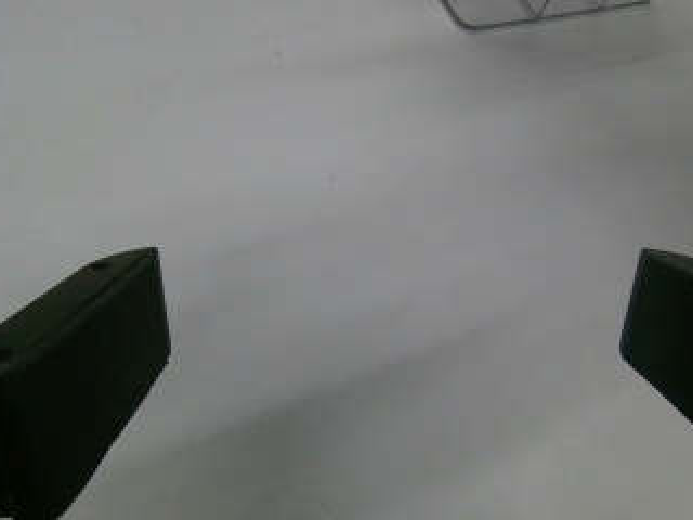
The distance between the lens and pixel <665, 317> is 81 mm.
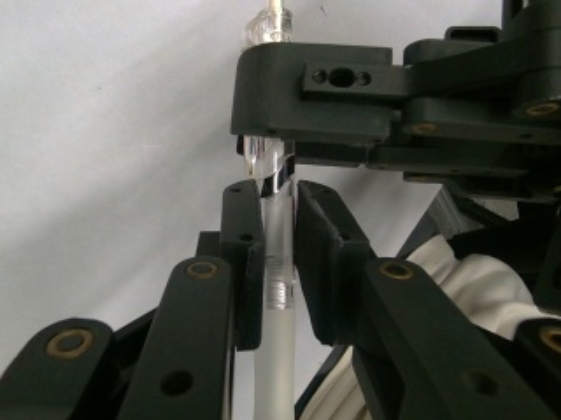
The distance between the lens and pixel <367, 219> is 200 mm.
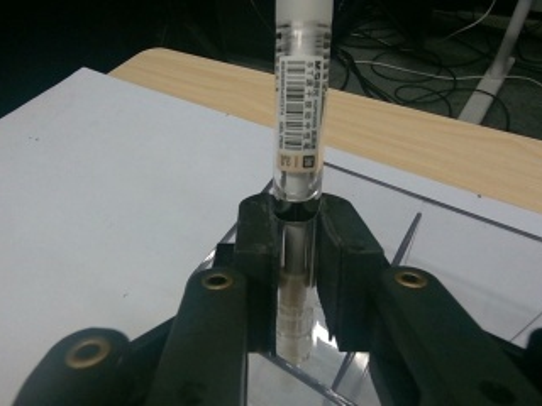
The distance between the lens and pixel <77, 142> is 310 mm.
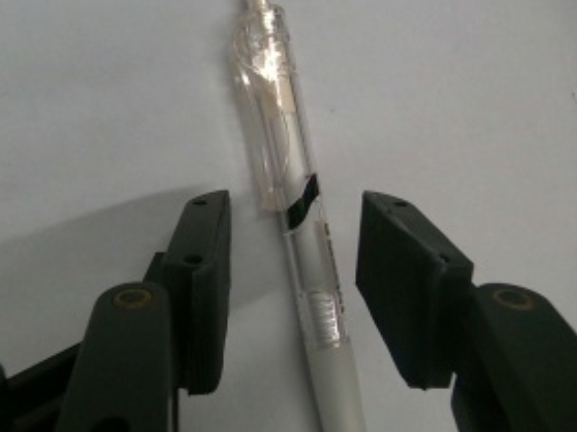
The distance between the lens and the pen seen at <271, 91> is 102 mm.
